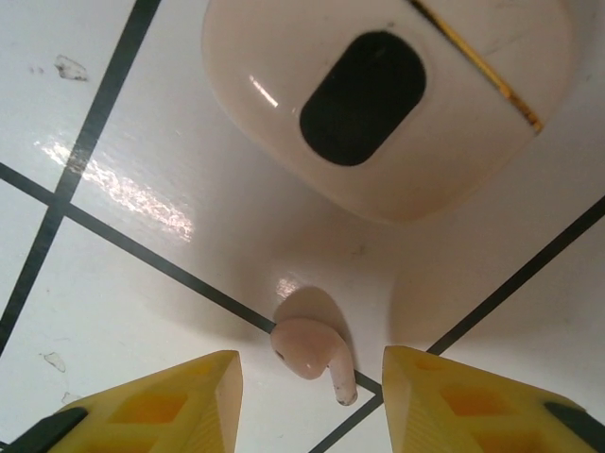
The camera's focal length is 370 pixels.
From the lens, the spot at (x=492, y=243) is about 3 inches away.
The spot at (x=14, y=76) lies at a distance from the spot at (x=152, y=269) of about 2 inches.
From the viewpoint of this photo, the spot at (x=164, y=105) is 3 inches away.
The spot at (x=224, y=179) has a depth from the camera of 3 inches.
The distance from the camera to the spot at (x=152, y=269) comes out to 4 inches.
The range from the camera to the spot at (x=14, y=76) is 3 inches.
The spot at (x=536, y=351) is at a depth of 4 inches.
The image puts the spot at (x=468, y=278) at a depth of 4 inches.
